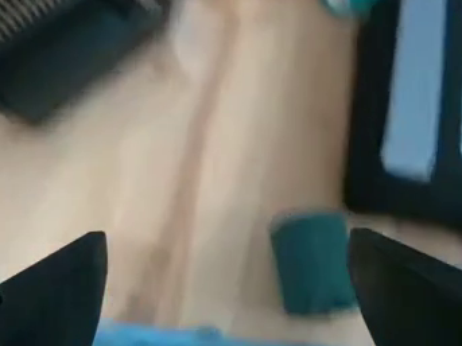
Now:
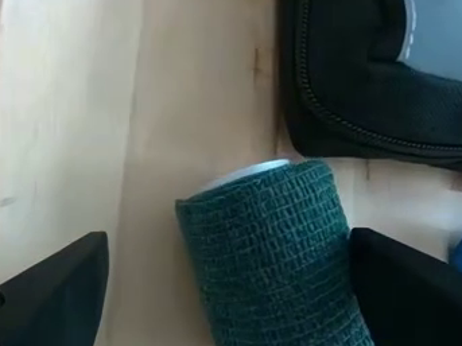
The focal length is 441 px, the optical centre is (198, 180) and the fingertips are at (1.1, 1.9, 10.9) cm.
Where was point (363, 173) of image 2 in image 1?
[395, 227]
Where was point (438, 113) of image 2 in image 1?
[411, 192]
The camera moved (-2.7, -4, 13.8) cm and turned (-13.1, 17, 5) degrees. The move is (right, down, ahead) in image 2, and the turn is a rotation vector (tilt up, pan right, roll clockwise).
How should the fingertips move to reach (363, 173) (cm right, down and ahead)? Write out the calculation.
In image 1: (395, 227)
Lens distortion: small
Corrected for the turn = (395, 227) rotated by (13.1, -17, -5) degrees = (252, 115)
Disparity in x = 252 - 363 = -111 px
Pixels from centre = 252 - 198 = 54 px
Depth = (focal length × move right - pixels from centre × move ahead) / disparity = (441 × (-2.7) - 54 × 13.8) / (-111) = (-1190.7 - 745.2) / (-111) = -1935.9 / (-111) = 17.4 cm
Right of the camera = (x - centre x) × depth / focal length = (363 - 198) × 17.4 / 441 = 6.5 cm
Down from the camera = (y - centre y) × depth / focal length = (173 - 180) × 17.4 / 441 = -0.3 cm
From the fingertips = (right, down, depth) - fingertips = (6.5, -0.3, 17.4) - (1.1, 1.9, 10.9) = (5.4, -2.2, 6.5) cm
Between the fingers? no
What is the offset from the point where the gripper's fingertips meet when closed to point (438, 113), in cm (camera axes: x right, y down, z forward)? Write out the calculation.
In image 1: (411, 192)
Lens distortion: small
Corrected for the turn = (411, 192) rotated by (13.1, -17, -5) degrees = (265, 81)
Disparity in x = 265 - 438 = -173 px
Pixels from centre = 265 - 198 = 67 px
Depth = (focal length × move right - pixels from centre × move ahead) / disparity = (441 × (-2.7) - 67 × 13.8) / (-173) = (-1190.7 - 924.6) / (-173) = -2115.3 / (-173) = 12.2 cm
Right of the camera = (x - centre x) × depth / focal length = (438 - 198) × 12.2 / 441 = 6.6 cm
Down from the camera = (y - centre y) × depth / focal length = (113 - 180) × 12.2 / 441 = -1.9 cm
From the fingertips = (right, down, depth) - fingertips = (6.6, -1.9, 12.2) - (1.1, 1.9, 10.9) = (5.5, -3.8, 1.3) cm
Between the fingers? no
